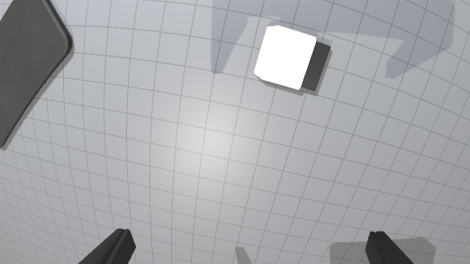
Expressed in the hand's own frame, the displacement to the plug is 2 centimeters to the right, 6 centimeters up and 9 centimeters forward.
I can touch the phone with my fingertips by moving 19 centimeters to the left, 8 centimeters up and 9 centimeters forward.
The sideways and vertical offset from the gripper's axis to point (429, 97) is 13 centimeters to the right and 4 centimeters up.
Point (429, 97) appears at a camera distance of 18 centimeters.
